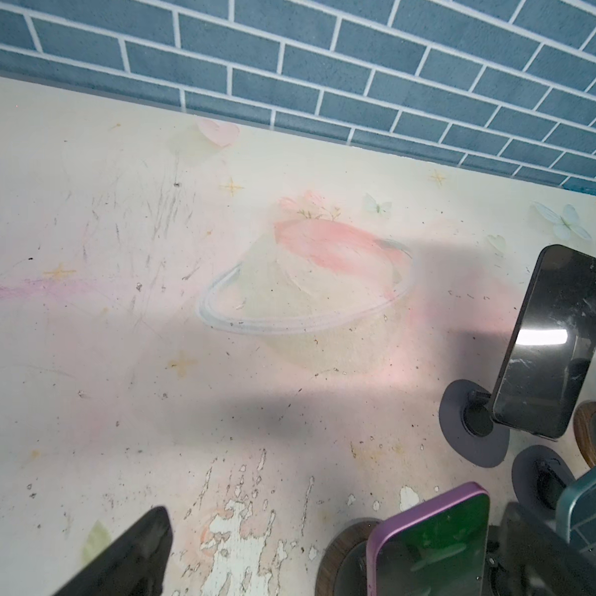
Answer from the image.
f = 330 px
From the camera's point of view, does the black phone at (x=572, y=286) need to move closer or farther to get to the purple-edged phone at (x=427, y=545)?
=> closer
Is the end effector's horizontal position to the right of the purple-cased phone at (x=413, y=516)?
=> No
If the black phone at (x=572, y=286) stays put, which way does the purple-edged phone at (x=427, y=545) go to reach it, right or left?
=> right
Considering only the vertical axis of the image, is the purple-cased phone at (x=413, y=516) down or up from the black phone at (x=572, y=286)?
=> down
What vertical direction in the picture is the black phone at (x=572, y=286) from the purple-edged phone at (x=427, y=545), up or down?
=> up
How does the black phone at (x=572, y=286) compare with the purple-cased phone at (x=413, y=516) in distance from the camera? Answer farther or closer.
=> farther
